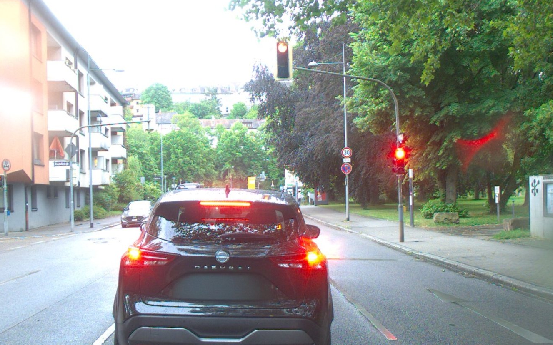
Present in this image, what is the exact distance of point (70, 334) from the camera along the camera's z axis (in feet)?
24.7

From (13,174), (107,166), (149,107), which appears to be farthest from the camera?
(107,166)

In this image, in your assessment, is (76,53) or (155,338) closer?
(155,338)

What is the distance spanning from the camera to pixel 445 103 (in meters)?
33.5

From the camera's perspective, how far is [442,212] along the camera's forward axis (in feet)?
99.2

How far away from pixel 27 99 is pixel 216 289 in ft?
105

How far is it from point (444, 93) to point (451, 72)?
1736mm

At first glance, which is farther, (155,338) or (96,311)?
(96,311)

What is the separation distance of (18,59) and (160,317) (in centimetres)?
3120

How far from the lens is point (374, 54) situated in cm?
3318

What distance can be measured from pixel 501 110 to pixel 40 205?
24929mm

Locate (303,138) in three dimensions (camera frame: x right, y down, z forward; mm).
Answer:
(2342, -2811, 58710)

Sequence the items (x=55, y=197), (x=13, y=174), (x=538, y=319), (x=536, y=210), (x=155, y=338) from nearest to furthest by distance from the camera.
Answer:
(x=155, y=338)
(x=538, y=319)
(x=536, y=210)
(x=13, y=174)
(x=55, y=197)

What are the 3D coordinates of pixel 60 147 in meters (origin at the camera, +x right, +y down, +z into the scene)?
(-12.62, -1.40, 39.04)

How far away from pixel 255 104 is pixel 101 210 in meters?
20.0

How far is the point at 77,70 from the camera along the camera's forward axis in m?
42.4

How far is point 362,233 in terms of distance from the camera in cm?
2821

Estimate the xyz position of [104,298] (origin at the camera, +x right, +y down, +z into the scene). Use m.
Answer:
(-2.68, 1.86, 10.33)

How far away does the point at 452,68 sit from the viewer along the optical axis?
32.9 m

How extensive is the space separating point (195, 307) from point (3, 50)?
31.6m

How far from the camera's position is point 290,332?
16.5 ft

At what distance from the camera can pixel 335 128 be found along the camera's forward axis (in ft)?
146
